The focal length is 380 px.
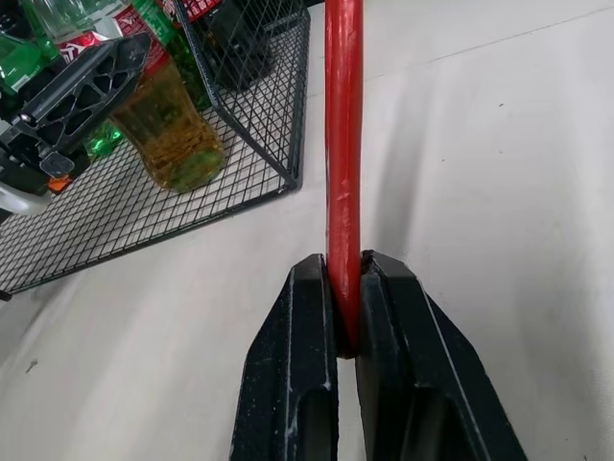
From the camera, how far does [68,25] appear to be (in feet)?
0.680

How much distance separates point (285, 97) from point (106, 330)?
0.205 m

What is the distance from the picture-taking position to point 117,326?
8.60 inches

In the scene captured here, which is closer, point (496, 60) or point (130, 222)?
point (496, 60)

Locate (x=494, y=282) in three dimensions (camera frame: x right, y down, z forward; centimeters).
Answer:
(6.9, 1.9, 13.4)

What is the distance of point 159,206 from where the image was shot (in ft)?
0.932

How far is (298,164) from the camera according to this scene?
0.227 metres

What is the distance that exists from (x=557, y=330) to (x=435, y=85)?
15.2 cm

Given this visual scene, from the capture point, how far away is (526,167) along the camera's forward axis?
0.513 feet

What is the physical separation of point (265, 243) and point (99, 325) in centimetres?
11.7

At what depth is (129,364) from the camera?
195mm

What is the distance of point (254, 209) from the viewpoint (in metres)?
0.225

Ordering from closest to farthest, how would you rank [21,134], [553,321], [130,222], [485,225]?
[553,321] < [485,225] < [21,134] < [130,222]

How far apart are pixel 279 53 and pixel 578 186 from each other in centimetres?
26.9

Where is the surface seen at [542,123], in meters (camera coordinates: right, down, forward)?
(0.106, -0.046, 0.166)

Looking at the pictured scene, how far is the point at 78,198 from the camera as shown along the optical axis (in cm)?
36.4

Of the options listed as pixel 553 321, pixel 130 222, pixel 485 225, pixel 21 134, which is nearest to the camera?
pixel 553 321

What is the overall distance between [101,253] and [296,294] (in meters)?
0.249

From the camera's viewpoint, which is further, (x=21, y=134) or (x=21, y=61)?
(x=21, y=61)

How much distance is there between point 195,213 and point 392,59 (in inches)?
6.66

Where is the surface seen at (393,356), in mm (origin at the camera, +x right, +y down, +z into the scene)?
(15, 21, 63)

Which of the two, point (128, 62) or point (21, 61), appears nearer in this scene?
point (128, 62)

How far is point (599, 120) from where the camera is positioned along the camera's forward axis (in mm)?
154
